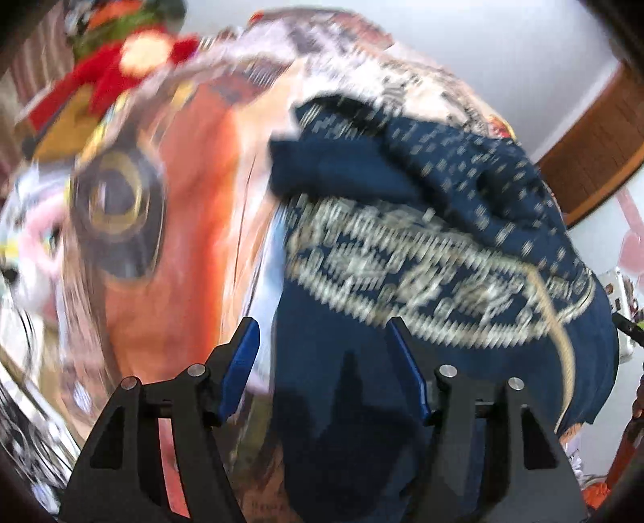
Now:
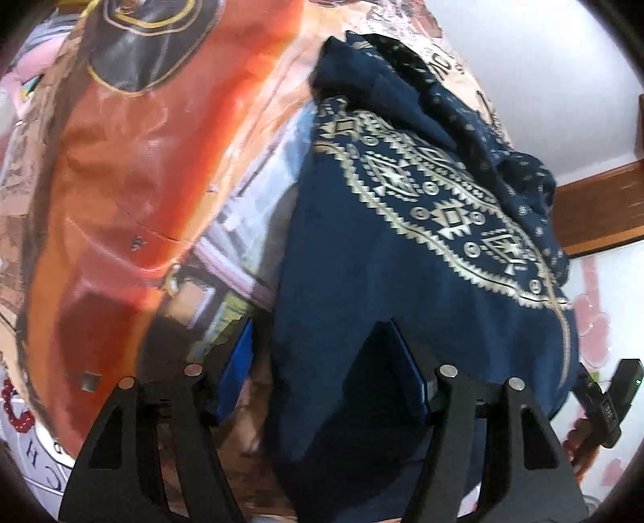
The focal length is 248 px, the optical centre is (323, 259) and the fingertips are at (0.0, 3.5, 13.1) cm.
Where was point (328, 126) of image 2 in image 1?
[293, 239]
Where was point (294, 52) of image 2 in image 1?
[244, 172]
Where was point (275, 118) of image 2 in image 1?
[252, 246]
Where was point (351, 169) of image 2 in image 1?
[315, 280]
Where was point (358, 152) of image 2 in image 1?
[321, 257]
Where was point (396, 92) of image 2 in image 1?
[344, 169]
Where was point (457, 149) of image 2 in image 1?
[423, 195]
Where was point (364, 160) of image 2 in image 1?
[327, 264]
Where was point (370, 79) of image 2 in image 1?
[314, 169]
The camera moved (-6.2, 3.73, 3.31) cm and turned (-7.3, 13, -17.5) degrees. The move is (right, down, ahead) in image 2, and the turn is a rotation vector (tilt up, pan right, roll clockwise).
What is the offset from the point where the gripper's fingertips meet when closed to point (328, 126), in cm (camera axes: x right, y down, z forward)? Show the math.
Same point in image 1: (293, 239)
Lens distortion: large, but it mostly cancels out here
With the camera's turn undone = (293, 239) rotated by (7.3, -13, 17.5) degrees = (246, 187)
Shift in x = 246 - 328 = -82 px
Pixels from centre = 246 - 323 = -77 px
Depth = (focal length × move right - pixels from centre × move ahead) / shift = (248 × (-6.2) - (-77) × 3.31) / (-82) = (-1537.6 - (-254.87)) / (-82) = -1282.73 / (-82) = 15.6 cm
Right of the camera ≈ 0.3 cm
Down from the camera ≈ -9.3 cm
Offset = (right, down, depth) - fingertips = (0.3, -9.3, 15.6) - (0.0, 3.5, 13.1) = (0.3, -12.8, 2.5) cm
Is that point where the fingertips would close? no
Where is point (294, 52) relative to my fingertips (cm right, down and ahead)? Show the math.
Same point in image 1: (244, 172)
Lens distortion: large, but it mostly cancels out here
With the camera's turn undone = (244, 172) rotated by (7.3, -13, 17.5) degrees = (211, 91)
Shift in x = 211 - 294 = -83 px
Pixels from centre = 211 - 323 = -112 px
Depth = (focal length × move right - pixels from centre × move ahead) / shift = (248 × (-6.2) - (-112) × 3.31) / (-83) = (-1537.6 - (-370.72)) / (-83) = -1166.88 / (-83) = 14.1 cm
Right of the camera ≈ -2.3 cm
Down from the camera ≈ -16.2 cm
Offset = (right, down, depth) - fingertips = (-2.3, -16.2, 14.1) - (0.0, 3.5, 13.1) = (-2.3, -19.7, 1.0) cm
Is that point where the fingertips would close? no
